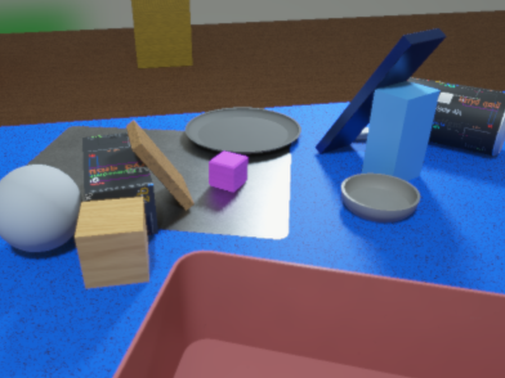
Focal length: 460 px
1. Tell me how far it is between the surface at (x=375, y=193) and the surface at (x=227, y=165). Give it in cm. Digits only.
13.8
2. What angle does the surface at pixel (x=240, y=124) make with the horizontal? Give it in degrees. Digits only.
0
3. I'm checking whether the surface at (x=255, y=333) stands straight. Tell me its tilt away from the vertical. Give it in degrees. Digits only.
0
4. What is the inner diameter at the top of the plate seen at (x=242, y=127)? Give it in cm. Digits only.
13.2
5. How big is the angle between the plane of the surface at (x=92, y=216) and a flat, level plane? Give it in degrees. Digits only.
0
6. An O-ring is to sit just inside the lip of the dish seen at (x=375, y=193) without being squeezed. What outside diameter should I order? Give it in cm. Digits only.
6.1
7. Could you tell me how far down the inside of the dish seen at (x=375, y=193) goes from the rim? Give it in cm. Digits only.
1.2
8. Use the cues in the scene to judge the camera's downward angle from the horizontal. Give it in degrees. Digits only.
30
